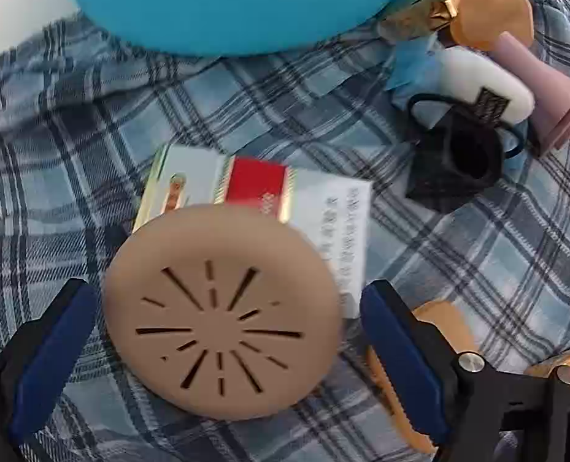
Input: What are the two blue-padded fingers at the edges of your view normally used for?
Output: Gripping and picking up objects
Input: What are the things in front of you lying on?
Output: They are lying on a rumpled blue plaid cloth.
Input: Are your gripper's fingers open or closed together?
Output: Open, spread apart
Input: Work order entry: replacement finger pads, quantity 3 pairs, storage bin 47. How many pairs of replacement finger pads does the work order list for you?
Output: The work order lists 3 pairs of replacement finger pads.
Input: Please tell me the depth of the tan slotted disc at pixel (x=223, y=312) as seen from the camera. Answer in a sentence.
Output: The range from the camera to the tan slotted disc at pixel (x=223, y=312) is 11.5 cm.
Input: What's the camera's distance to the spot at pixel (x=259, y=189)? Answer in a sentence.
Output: The image puts the spot at pixel (x=259, y=189) at a depth of 14.1 cm.
